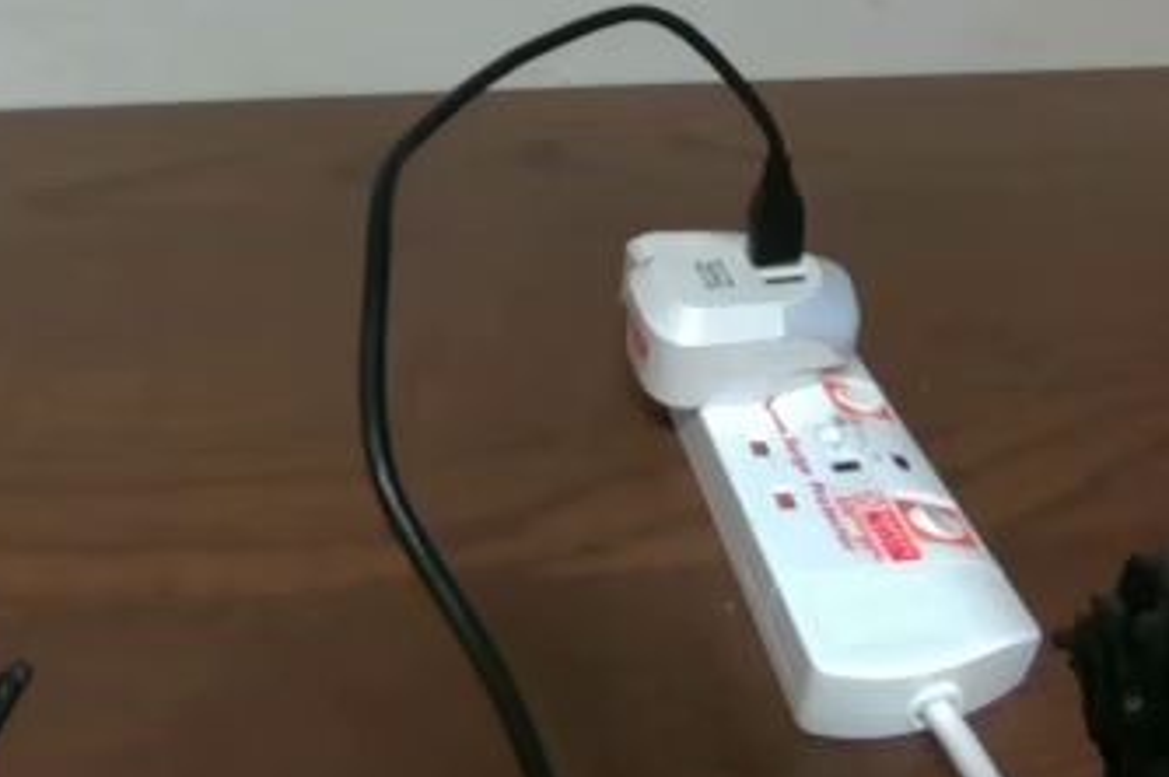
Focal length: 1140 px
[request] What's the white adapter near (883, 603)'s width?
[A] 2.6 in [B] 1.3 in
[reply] A
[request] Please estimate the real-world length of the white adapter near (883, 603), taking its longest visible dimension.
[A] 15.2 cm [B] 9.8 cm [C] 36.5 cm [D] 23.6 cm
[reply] A
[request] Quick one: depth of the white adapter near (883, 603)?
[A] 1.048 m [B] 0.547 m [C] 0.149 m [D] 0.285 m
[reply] D
